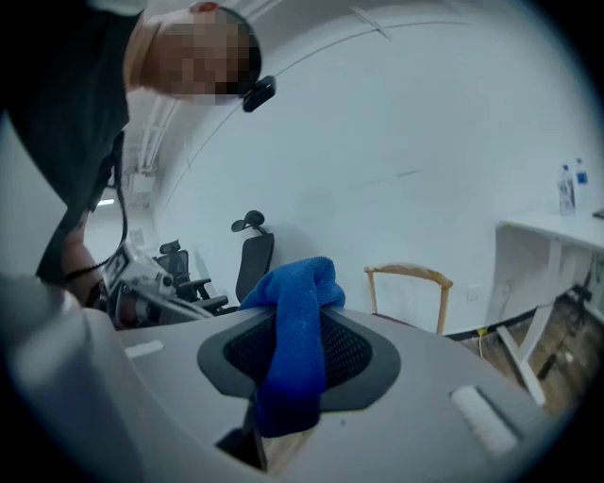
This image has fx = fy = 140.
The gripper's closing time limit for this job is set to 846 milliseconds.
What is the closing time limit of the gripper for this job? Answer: 846 milliseconds
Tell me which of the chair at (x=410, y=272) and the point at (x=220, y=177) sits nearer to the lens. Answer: the chair at (x=410, y=272)
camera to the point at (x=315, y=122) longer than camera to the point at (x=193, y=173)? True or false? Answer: false
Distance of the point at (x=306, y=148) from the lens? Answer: 80.1 cm
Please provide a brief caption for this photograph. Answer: Blue cloth draped in a white-walled room
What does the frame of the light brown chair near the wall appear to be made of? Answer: Wood
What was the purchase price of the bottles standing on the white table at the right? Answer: The price of the bottles cannot be determined from the photograph.
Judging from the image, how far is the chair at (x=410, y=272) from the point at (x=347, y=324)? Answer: 60.9 cm
